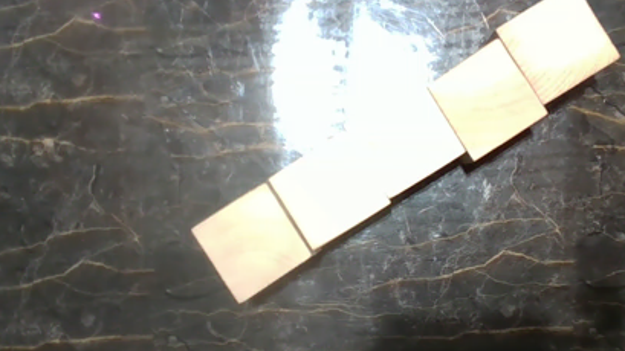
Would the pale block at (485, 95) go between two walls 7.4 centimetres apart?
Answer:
yes
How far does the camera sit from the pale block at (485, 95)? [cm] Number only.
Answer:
37.3
